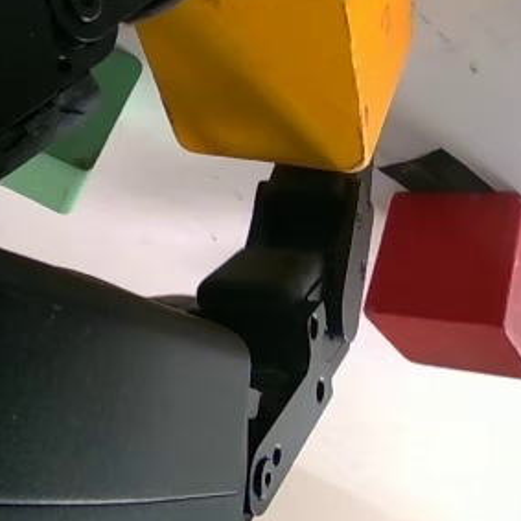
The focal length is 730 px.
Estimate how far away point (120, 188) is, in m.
0.342
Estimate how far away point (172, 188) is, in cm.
32.4
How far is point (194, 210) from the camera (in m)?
0.335
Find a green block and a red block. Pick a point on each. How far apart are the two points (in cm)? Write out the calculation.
Green block: pixel (54, 175), depth ≈ 23.9 cm
Red block: pixel (459, 289), depth ≈ 23.1 cm
Offset across the image ≈ 13.6 cm
Depth offset = 23.9 - 23.1 = 0.8 cm
Total distance = √(offset across the image² + depth offset²) = √(13.6² + 0.8²) = 13.6 cm
